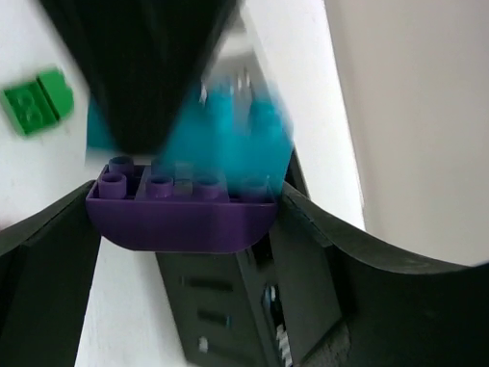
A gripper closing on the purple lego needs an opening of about 3cm.
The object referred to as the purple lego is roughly 6cm long.
